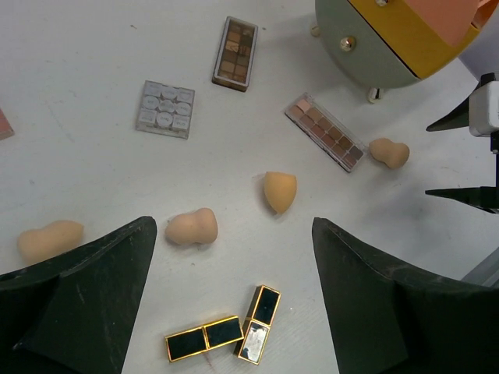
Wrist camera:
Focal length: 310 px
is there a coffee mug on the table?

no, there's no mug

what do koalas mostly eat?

koalas mostly eat eucalyptus leaves.

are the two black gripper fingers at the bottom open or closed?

open, with a gap between them

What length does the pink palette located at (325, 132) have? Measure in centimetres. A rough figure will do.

13 centimeters

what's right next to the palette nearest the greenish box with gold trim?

a tan, rounded sponge-like piece is next to it.

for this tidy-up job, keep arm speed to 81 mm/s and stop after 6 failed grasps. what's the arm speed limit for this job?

81 mm/s

